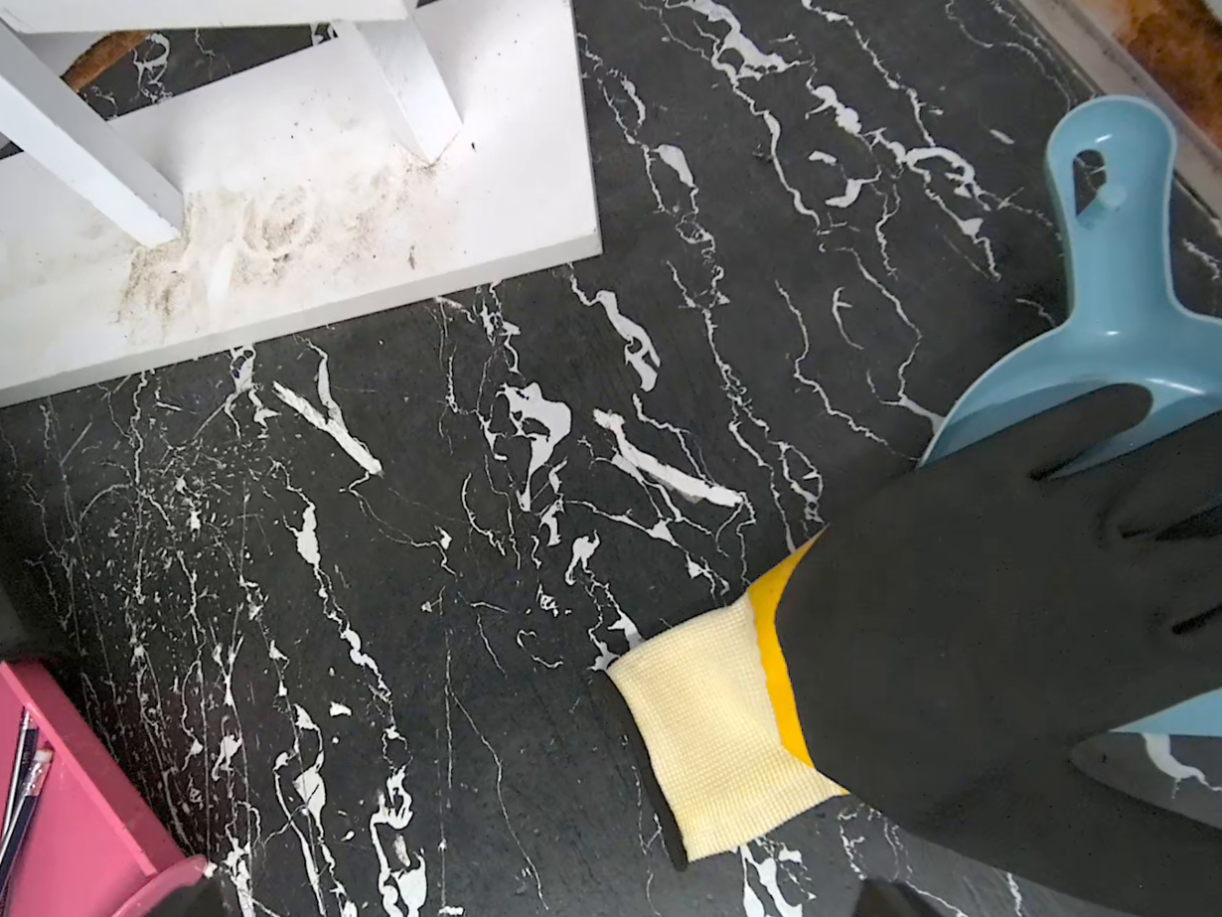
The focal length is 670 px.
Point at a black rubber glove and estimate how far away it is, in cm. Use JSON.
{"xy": [1016, 606], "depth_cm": 22.0}
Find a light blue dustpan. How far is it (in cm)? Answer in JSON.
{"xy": [1208, 366], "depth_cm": 22.5}
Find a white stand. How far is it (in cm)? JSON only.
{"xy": [334, 229], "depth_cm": 34.0}
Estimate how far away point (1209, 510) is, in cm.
22.5
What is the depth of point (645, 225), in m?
0.312
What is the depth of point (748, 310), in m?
0.292
